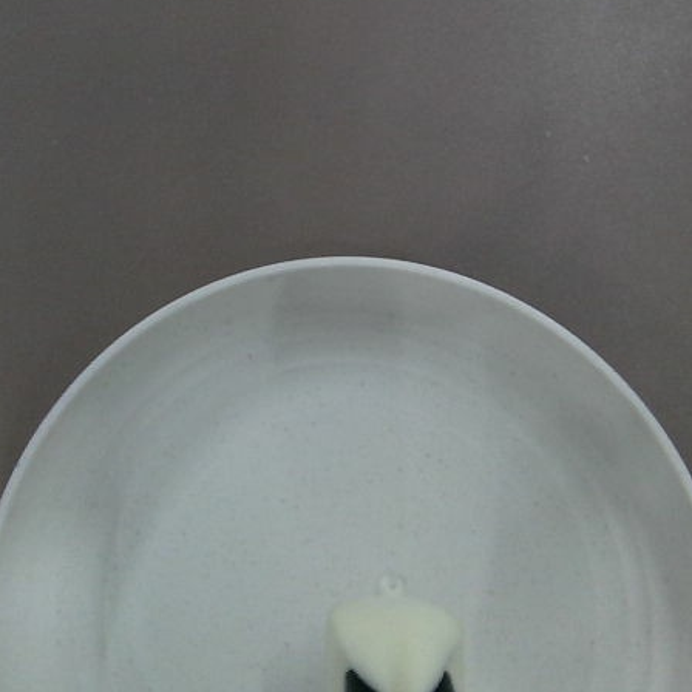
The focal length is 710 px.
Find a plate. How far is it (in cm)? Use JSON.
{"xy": [318, 427], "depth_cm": 21.4}
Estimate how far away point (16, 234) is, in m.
0.237
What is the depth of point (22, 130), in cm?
24.3
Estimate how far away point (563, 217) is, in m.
0.226
